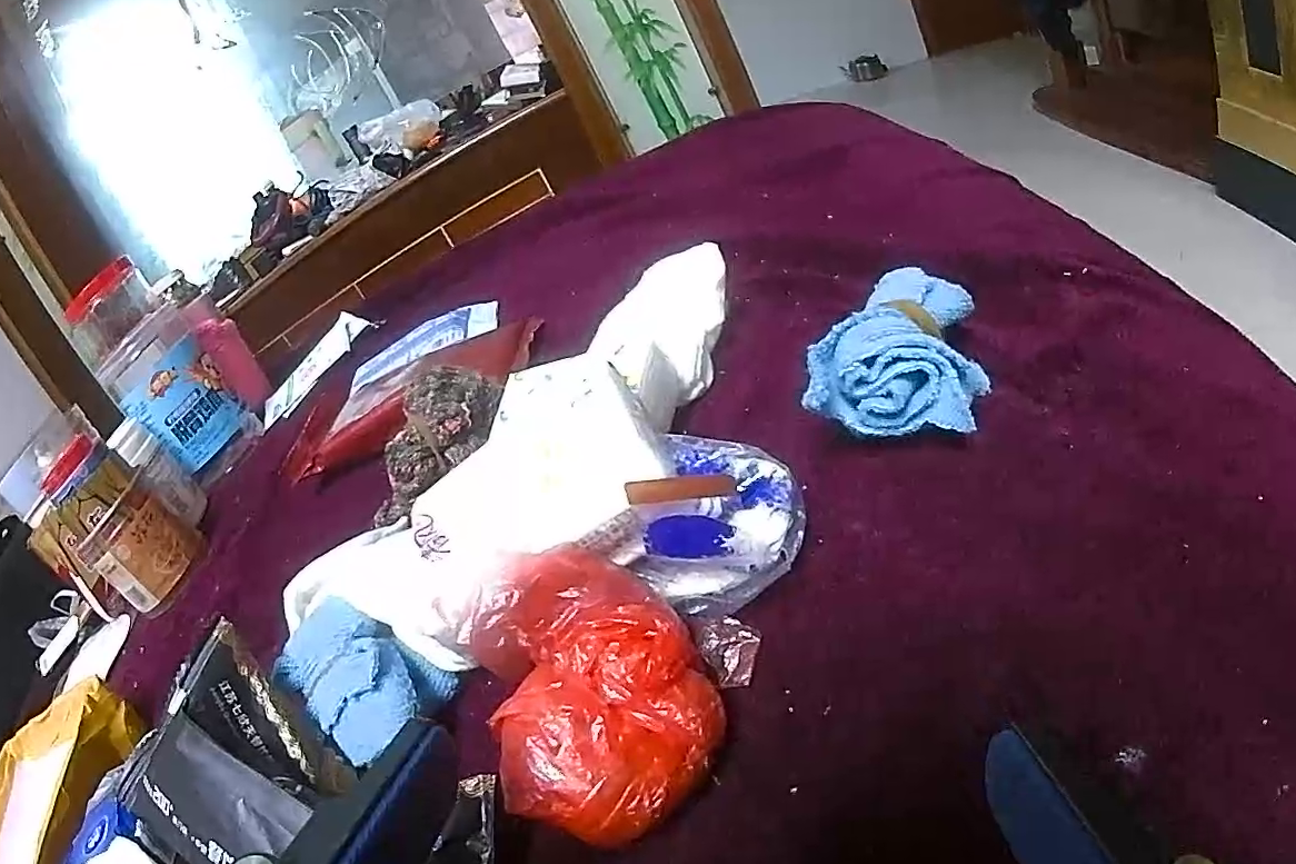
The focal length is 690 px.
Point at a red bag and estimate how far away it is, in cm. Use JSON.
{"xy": [611, 728], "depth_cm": 13.7}
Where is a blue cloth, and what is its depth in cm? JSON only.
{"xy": [883, 377], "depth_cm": 18.9}
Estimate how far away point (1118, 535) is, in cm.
15.2
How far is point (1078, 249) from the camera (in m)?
0.233
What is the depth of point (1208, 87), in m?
1.590
